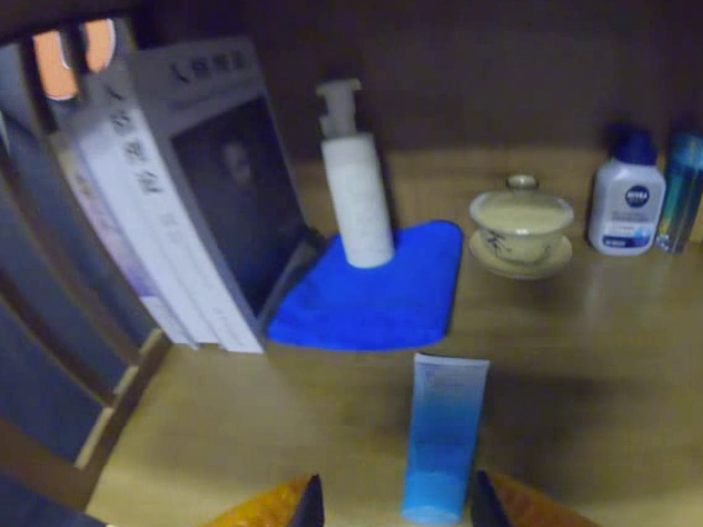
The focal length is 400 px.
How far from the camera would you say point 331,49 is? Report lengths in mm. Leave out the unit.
284
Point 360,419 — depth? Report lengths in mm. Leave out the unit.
228
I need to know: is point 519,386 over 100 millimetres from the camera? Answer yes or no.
yes
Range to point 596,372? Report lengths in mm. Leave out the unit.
213
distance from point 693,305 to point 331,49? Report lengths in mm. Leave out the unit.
384
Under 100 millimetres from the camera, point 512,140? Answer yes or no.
no
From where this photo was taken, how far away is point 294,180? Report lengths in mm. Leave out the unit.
376
